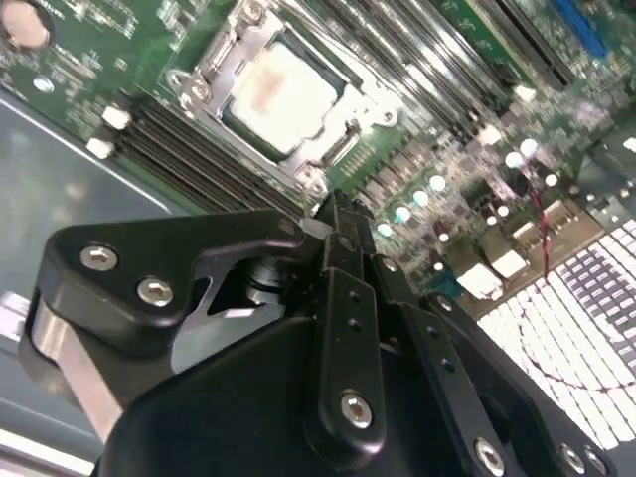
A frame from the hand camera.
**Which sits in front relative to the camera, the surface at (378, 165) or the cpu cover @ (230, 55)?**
The cpu cover @ (230, 55), I think.

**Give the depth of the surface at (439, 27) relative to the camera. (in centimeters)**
The depth is 18.0 centimeters.

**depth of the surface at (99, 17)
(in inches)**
Roughly 7.2 inches.

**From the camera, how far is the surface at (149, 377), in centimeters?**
Its depth is about 6.6 centimeters.

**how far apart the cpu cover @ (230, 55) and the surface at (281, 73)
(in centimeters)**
It's about 2.5 centimeters.

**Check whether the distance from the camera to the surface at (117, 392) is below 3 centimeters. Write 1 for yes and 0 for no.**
0

